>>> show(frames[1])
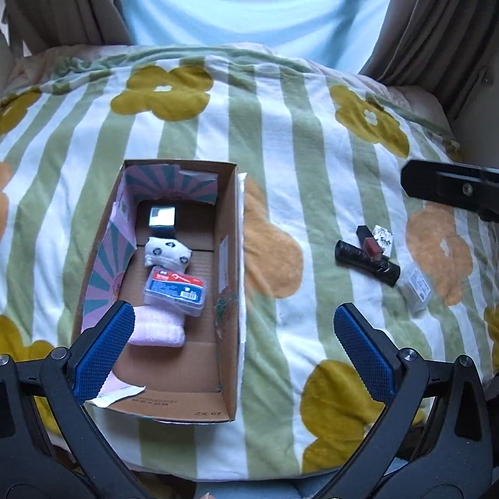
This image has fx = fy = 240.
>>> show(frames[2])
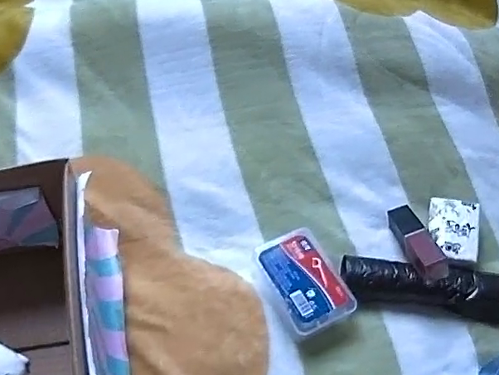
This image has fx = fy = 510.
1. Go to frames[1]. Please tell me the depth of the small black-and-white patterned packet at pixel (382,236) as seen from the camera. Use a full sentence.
From where the picture was taken, the small black-and-white patterned packet at pixel (382,236) is about 40.5 cm away.
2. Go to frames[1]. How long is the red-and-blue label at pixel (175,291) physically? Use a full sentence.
From one end to the other, the red-and-blue label at pixel (175,291) is roughly 6.9 cm.
